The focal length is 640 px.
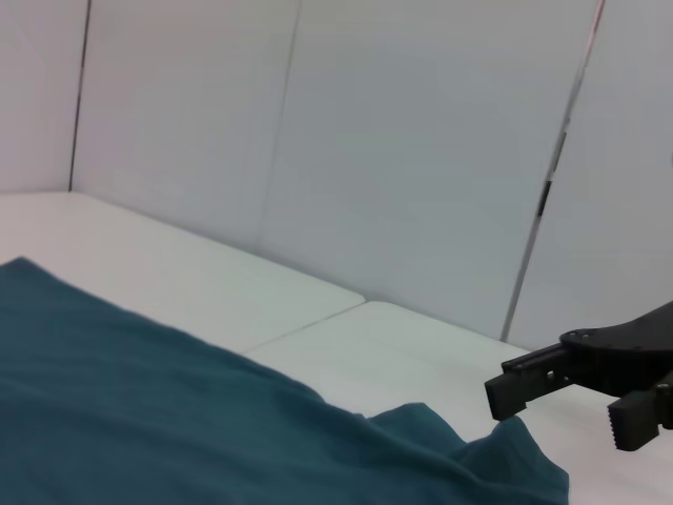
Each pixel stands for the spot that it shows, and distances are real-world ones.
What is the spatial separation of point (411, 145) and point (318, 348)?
320 mm

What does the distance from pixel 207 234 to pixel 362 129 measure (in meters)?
0.315

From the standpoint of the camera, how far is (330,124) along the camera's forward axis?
0.898 meters

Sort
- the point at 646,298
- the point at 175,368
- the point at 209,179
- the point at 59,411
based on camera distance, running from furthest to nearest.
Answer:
the point at 209,179
the point at 646,298
the point at 175,368
the point at 59,411

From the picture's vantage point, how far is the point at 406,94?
2.755ft

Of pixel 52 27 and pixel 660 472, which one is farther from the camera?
pixel 52 27

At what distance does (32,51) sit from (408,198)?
631 millimetres

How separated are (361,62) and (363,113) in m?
0.066

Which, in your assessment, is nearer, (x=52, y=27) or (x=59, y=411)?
(x=59, y=411)

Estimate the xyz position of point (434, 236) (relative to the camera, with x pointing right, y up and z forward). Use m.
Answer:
(0.138, 0.028, 0.843)

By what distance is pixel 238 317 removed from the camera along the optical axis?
71.3cm

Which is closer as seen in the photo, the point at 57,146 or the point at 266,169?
the point at 266,169

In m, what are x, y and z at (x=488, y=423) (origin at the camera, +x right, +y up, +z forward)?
(0.144, -0.151, 0.584)

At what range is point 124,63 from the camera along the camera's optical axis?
1.057 m

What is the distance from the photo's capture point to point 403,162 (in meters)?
0.852

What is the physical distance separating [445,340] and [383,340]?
8.9cm

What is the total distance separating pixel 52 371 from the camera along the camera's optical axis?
51.2 centimetres

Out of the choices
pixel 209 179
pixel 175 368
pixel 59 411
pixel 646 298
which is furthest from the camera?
pixel 209 179

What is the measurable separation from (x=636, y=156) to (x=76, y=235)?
2.360 feet

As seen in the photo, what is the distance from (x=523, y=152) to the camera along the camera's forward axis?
77.7 cm

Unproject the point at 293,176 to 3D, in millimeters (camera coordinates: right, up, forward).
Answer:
(-53, 119, 937)

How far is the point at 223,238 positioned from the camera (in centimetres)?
101.3

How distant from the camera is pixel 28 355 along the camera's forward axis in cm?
53.0
